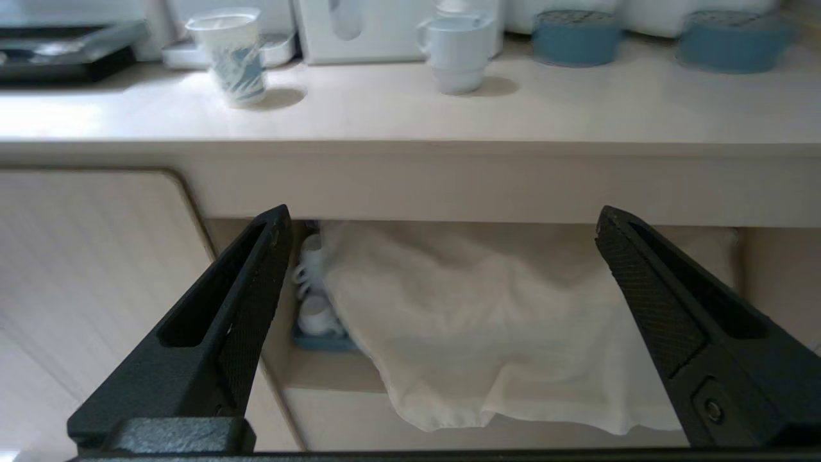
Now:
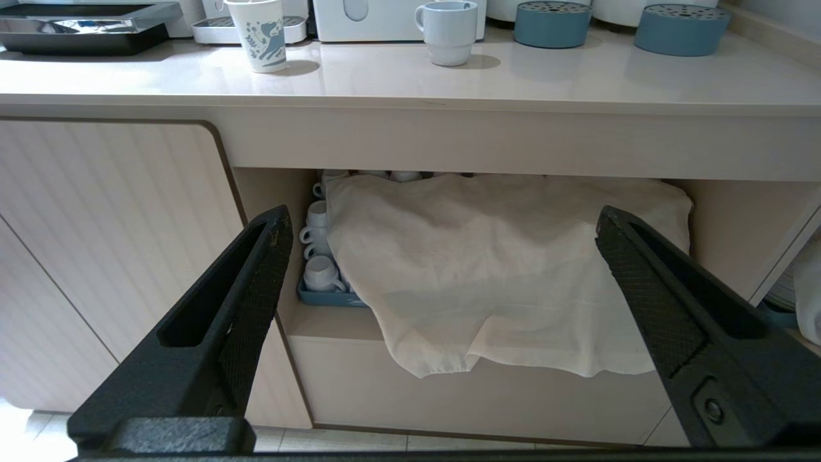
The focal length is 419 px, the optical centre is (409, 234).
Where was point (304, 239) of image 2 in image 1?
[297, 278]
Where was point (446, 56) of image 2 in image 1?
[453, 82]
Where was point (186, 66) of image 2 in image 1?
[153, 98]
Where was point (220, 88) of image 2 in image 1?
[185, 127]
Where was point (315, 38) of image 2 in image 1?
[303, 58]
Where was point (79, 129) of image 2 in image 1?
[21, 178]
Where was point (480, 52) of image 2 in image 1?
[495, 74]
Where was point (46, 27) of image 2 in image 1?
out of view
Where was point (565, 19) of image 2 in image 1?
[589, 34]
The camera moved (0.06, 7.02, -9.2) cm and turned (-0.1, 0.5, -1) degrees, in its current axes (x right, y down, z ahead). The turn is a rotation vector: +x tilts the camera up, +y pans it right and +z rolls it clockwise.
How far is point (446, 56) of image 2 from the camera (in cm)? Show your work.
Same point in image 1: (453, 82)
Lens distortion: small
Corrected for the turn = (453, 82) rotated by (0.1, -0.5, 1) degrees = (452, 82)
Shift in y = 82 - 56 = 26 px
Pixels from centre = 82 - 234 = -152 px
Depth = (focal length × move down - pixels from centre × move ahead) / shift = (419 × 7.02 - (-152) × (-9.2)) / 26 = (2941.38 - 1398.4) / 26 = 1542.98 / 26 = 59.3 cm
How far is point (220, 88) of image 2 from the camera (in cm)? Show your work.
Same point in image 1: (185, 127)
Lens distortion: small
Corrected for the turn = (185, 127) rotated by (0.1, -0.5, 1) degrees = (182, 122)
Shift in x = 182 - 220 = -38 px
Pixels from centre = 182 - 409 = -227 px
Depth = (focal length × move right - pixels from centre × move ahead) / shift = (419 × 0.06 - (-227) × (-9.2)) / (-38) = (25.14 - 2088.4) / (-38) = -2063.26 / (-38) = 54.3 cm
